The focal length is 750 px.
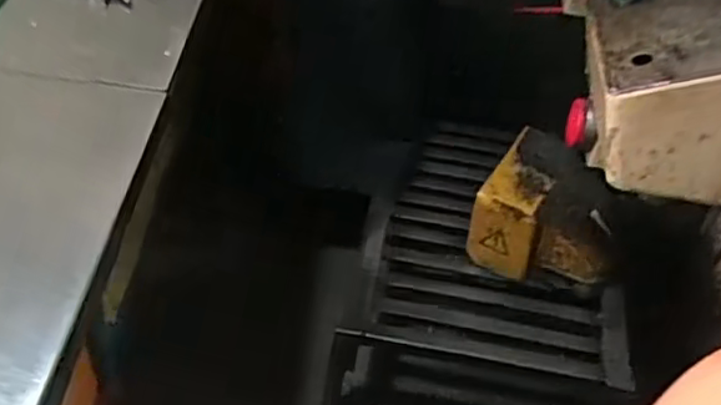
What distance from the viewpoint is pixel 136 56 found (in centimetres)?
83.2

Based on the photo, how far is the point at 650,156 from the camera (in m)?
0.834

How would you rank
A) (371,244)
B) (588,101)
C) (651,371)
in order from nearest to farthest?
(588,101) < (651,371) < (371,244)

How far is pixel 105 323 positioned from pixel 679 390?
926mm

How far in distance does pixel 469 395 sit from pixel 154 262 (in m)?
0.620

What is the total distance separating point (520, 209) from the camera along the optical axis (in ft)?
3.997

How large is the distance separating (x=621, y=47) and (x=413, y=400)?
804 millimetres

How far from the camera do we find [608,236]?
50.01 inches

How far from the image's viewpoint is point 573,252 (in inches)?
49.57

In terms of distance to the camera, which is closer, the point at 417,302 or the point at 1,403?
the point at 1,403

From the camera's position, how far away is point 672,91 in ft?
2.546

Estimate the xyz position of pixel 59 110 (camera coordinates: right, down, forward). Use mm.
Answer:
(-322, -98, 797)

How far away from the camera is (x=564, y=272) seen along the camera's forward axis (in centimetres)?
126.2

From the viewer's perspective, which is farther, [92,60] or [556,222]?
[556,222]

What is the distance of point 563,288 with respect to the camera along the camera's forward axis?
49.69 inches

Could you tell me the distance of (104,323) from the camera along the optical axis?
3.811ft

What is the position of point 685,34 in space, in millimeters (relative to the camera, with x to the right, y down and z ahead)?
(350, -181, 826)

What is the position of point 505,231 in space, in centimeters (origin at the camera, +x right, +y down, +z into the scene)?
(23.8, 4.8, 124.0)

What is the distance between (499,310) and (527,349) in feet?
0.250

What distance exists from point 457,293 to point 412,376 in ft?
0.712

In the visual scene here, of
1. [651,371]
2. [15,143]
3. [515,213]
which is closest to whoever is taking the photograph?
[15,143]

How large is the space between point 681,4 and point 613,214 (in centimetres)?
46.4

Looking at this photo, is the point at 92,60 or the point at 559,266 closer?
the point at 92,60
